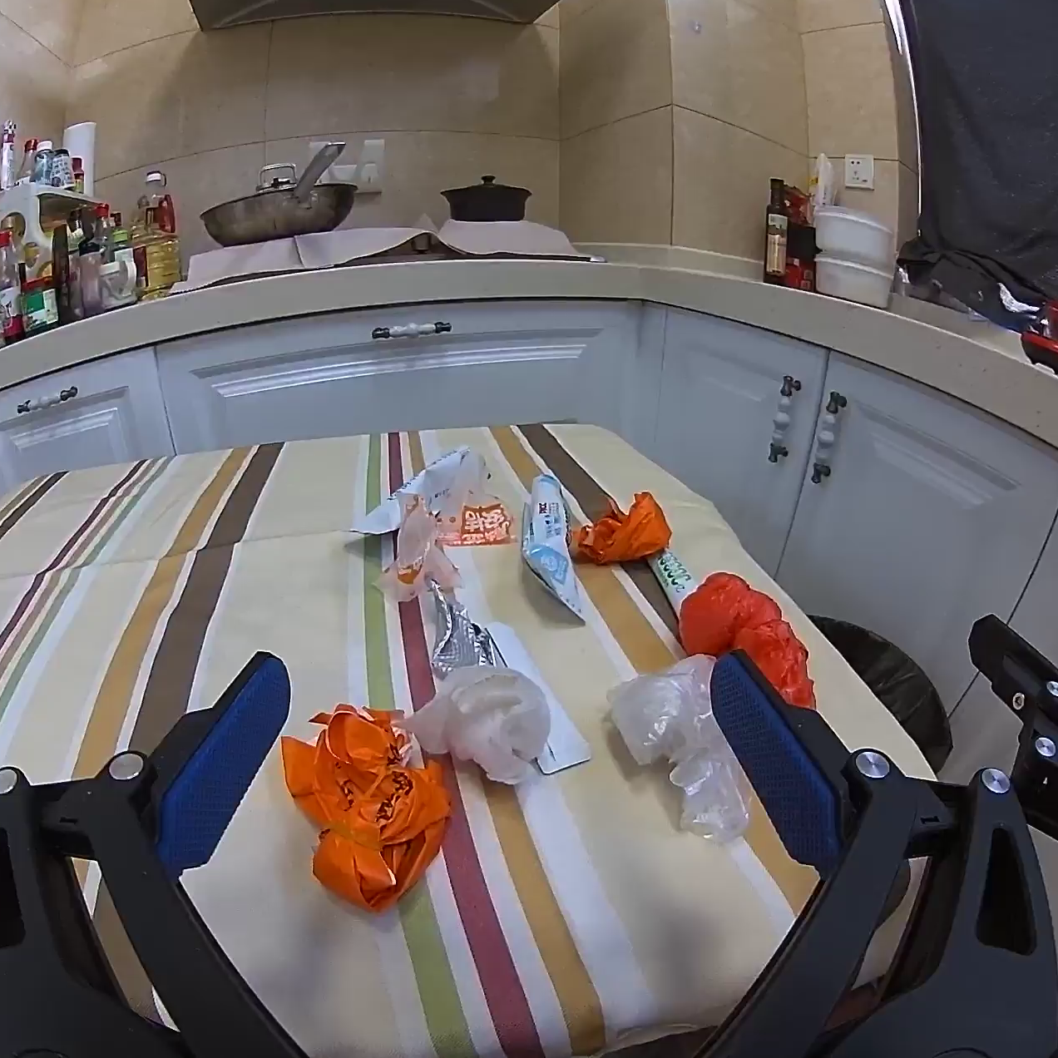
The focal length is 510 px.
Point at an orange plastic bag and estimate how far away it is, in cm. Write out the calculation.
Location: (622, 537)
Edge pixels: (610, 504), (626, 561)
Size in pixels = sqrt((626 - 610)^2 + (561 - 504)^2) = 59 px
True size: about 3.7 cm
Distance from the camera = focal length * true size / size in pixels = 510 * 3.7 / 59 = 32.0 cm
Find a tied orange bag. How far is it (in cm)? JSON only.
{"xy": [382, 815], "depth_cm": 13.9}
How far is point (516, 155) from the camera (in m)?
1.136
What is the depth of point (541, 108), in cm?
108.5
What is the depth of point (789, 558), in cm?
64.6
